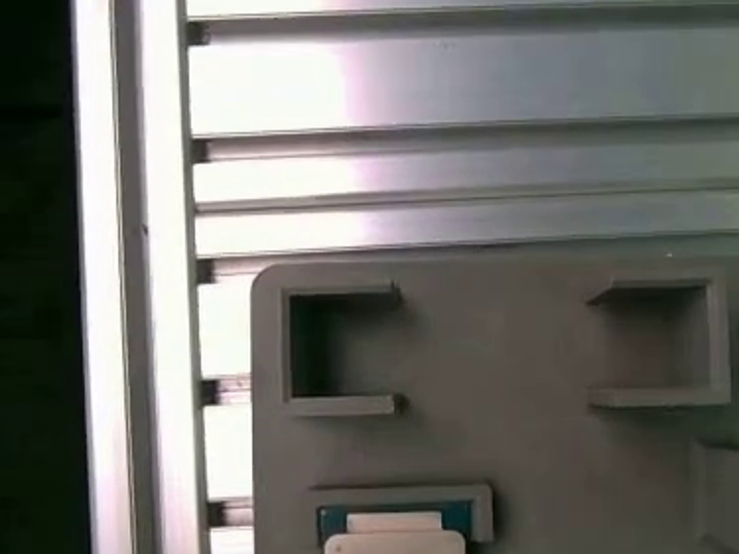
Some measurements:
### What is the depth value of the point at [44, 304]?
112.8 cm

### Could you estimate how far the point at [649, 253] is from the camera?
25.6 cm

### What's the distance from my viewpoint to the point at [572, 310]?
24.9 cm

### dist the point at [598, 263] to the point at [44, 304]?
101.9 cm

### Need depth of the point at [598, 263] from the camera.
25.0 cm

### Please determine how far apart the point at [136, 184] and the point at [649, 253] are.
17.3 cm

### What's the 3D distance the point at [572, 310] to the point at [184, 515]?
14.3 cm

